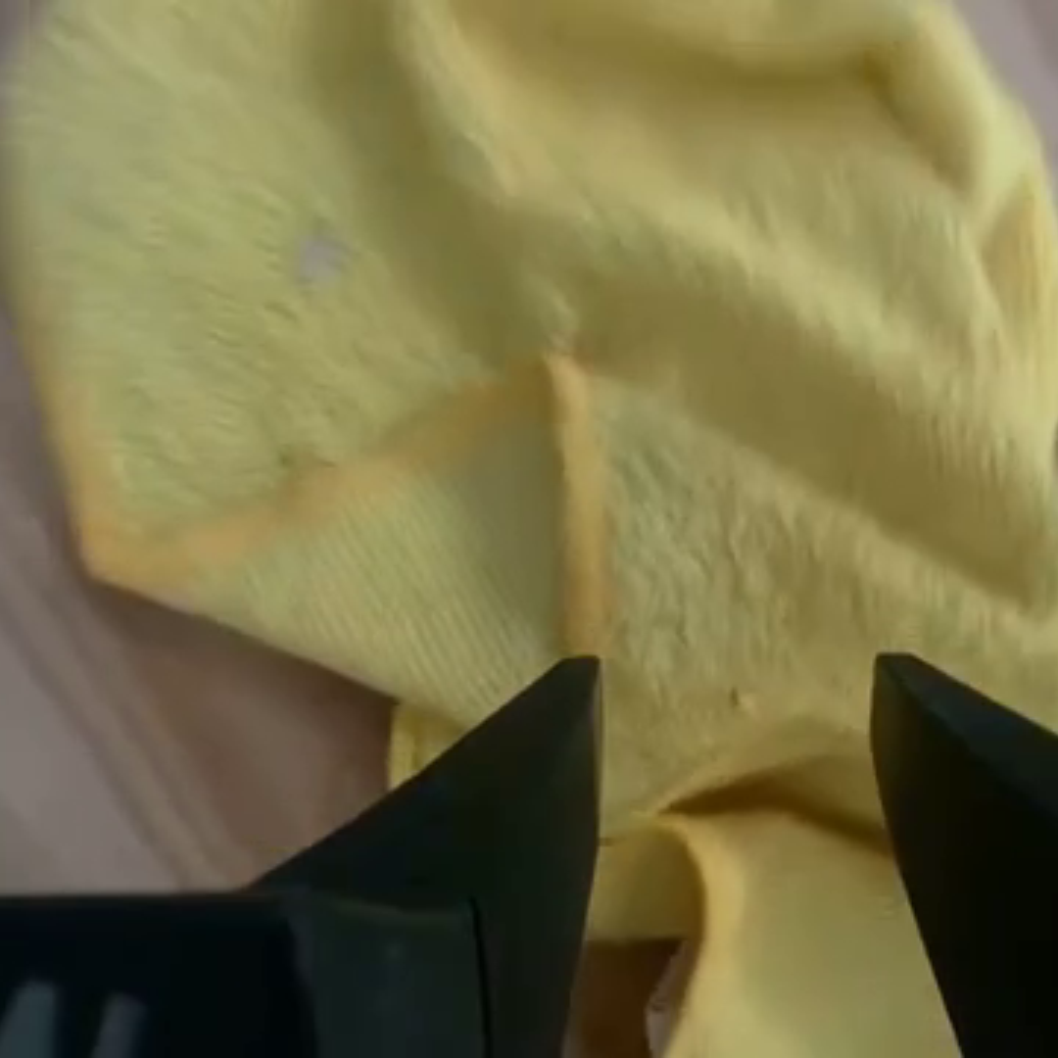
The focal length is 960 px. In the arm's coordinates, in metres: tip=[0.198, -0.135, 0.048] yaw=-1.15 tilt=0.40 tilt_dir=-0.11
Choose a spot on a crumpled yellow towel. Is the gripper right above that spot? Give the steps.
Crumpled yellow towel: pixel (671, 442)
Where the gripper would land: (656, 645)
Offset right in the picture ≈ 0.003 m
Offset up in the picture ≈ 0.033 m
Picture right, in the arm's axes = (cos(yaw), sin(yaw)) = (cos(-1.15), sin(-1.15)) = (0.408, -0.913)
Picture up, in the arm's axes = (-sin(yaw), cos(yaw)) = (0.913, 0.408)
Move = offset right × picture right + offset up × picture up = 0.003 × (0.408, -0.913) + 0.033 × (0.913, 0.408) = (0.031, 0.011) m
Target = tip + move = (0.198, -0.135) + (0.031, 0.011) = (0.229, -0.124) m
Length of the move = √(0.031² + 0.011²) = 0.033 m
Lined up (within 0.02 m)? 0.033 ≥ 0.02, so no
